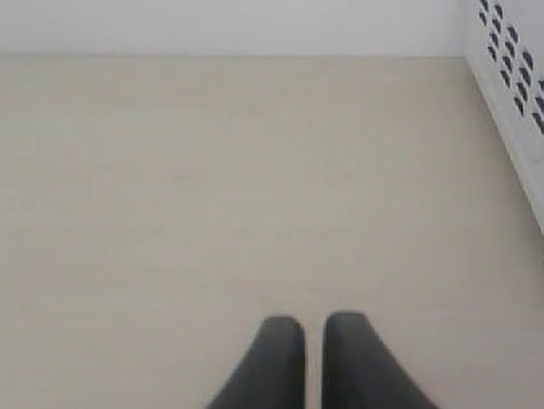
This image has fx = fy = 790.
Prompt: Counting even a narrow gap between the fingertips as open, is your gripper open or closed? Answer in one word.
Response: Open

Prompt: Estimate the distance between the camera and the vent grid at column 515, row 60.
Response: ~45.5 cm.

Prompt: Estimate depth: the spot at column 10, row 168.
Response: ~52.3 cm.

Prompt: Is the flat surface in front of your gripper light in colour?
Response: Yes, it's light beige.

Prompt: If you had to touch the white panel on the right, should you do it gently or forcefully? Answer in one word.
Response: Gently

